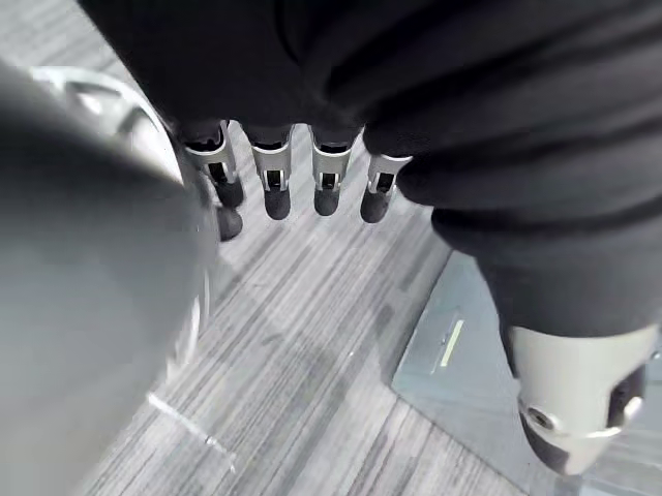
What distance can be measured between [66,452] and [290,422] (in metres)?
0.544

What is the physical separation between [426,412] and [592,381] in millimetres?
670

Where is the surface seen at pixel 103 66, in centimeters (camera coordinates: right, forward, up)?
(-46.1, 60.3, 37.3)

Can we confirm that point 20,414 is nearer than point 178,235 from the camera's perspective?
Yes

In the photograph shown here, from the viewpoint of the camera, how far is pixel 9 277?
7.0cm

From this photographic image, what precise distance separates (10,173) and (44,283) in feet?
0.093

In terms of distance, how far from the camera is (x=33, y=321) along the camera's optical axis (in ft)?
0.240

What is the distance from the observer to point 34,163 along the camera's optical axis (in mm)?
79

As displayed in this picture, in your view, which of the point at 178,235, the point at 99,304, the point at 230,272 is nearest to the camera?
the point at 99,304

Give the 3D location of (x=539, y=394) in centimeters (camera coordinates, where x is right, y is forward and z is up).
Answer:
(6.1, 9.5, -4.2)

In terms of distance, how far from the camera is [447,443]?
0.667 meters

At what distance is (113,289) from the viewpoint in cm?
9.2

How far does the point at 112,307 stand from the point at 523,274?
11.0 centimetres

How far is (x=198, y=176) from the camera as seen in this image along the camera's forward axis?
0.150m

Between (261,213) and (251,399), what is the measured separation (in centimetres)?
35.6

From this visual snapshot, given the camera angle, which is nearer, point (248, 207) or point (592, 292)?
point (592, 292)

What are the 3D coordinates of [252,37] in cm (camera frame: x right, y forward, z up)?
(-1.7, 6.0, 4.2)

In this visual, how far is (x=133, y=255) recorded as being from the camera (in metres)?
0.101

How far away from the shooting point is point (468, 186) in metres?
0.060

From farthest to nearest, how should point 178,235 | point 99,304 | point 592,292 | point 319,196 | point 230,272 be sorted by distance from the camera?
point 230,272 > point 319,196 > point 178,235 > point 99,304 > point 592,292

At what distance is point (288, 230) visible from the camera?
0.653m

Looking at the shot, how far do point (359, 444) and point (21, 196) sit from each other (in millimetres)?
662

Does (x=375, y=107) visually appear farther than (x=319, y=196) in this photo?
No
